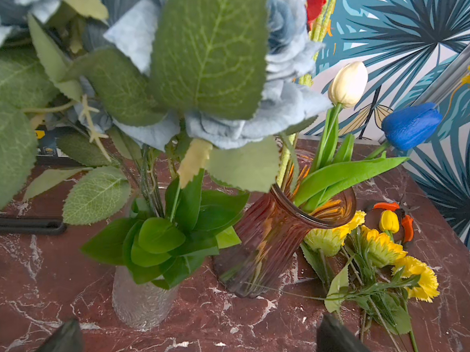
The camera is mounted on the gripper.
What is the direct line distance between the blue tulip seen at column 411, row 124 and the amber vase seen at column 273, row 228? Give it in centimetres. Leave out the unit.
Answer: 15.9
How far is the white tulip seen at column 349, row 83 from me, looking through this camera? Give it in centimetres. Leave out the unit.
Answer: 27.8
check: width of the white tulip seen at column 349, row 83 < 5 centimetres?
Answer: Yes.
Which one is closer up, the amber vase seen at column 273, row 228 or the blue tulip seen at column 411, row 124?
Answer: blue tulip
